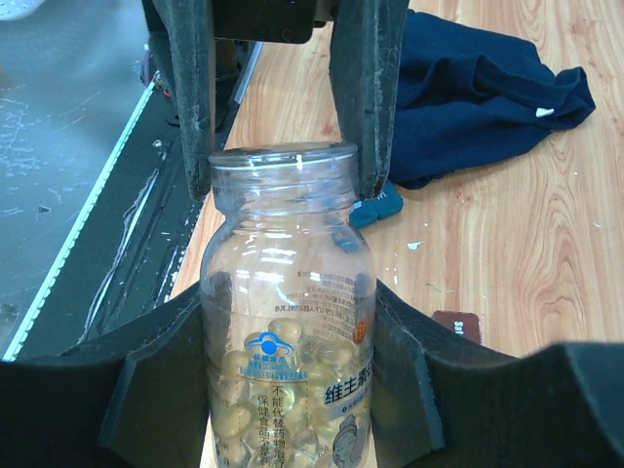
### what is distance of point [297, 409] to the camera
Report lengths in mm. Return JSON.
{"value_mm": 98}

### Depth reading at point [171, 205]? Report lengths in mm. Return JSON.
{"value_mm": 411}

### Is point [559, 128] set back farther from the camera than point [98, 340]? Return JSON.
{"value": true}

### What's the range from the camera to point [602, 206]? Report lengths in mm. Return JSON.
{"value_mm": 396}

### Calculate the distance from point [602, 206] to point [98, 340]. Report lengths in mm. Return JSON.
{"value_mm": 477}

### checking depth order, point [202, 181] or point [18, 245] nearer the camera? Return JSON.
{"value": "point [202, 181]"}

### How far apart, point to point, are point [559, 128] and point [202, 181]? Report lengths in mm. Return JSON.
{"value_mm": 469}

